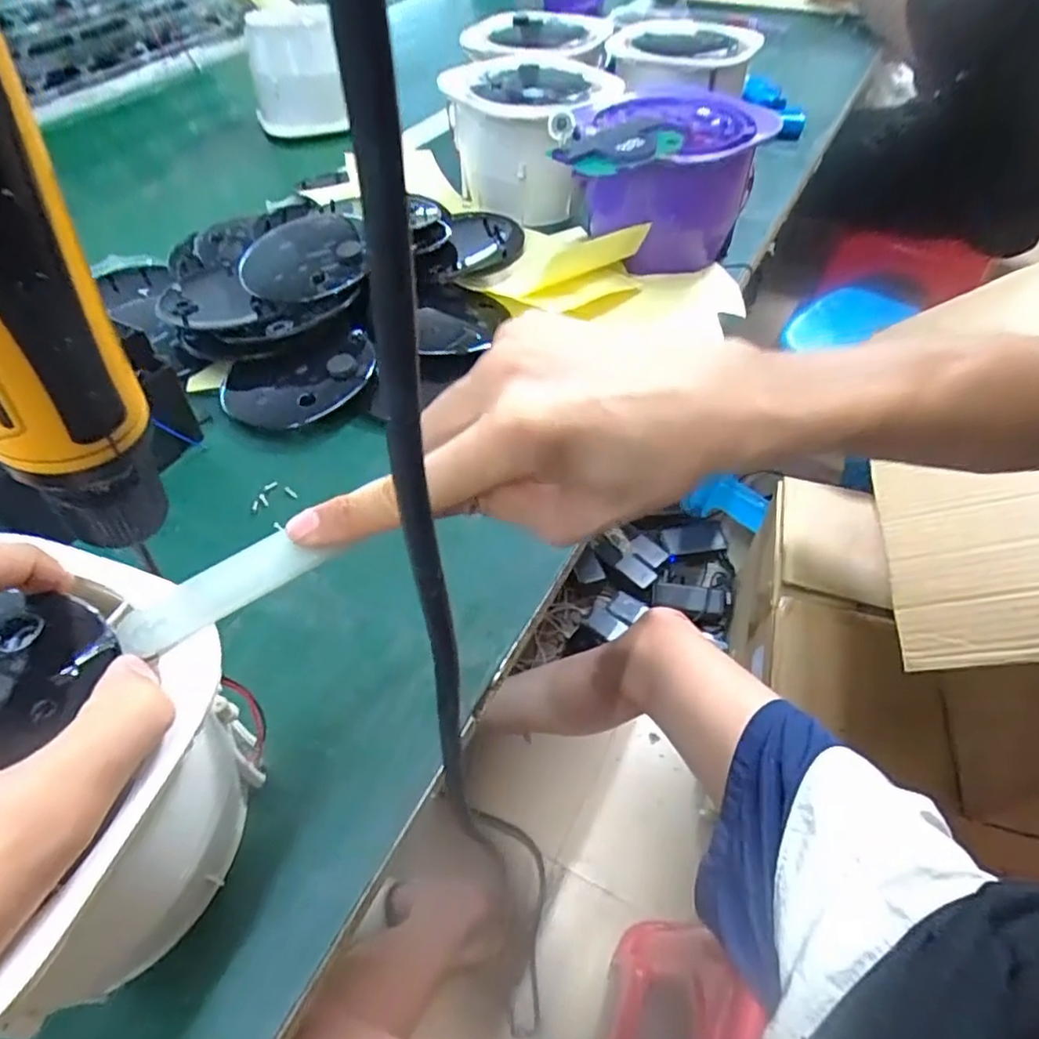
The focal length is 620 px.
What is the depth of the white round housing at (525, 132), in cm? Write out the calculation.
Opposite edges: (438, 88), (624, 88)
True span ≈ 16.4 cm
Span in pixels = 624 − 438 = 186 px
Depth = focal length × true span / span in pixels = 620 × 16.4 / 186 = 54.7 cm
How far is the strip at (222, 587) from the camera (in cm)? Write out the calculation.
Opposite edges: (123, 652), (308, 548)
True span ≈ 7.0 cm
Span in pixels = √((308 − 123)² + (652 − 548)²) = 212 px
Depth = focal length × true span / span in pixels = 620 × 7.0 / 212 = 20.5 cm
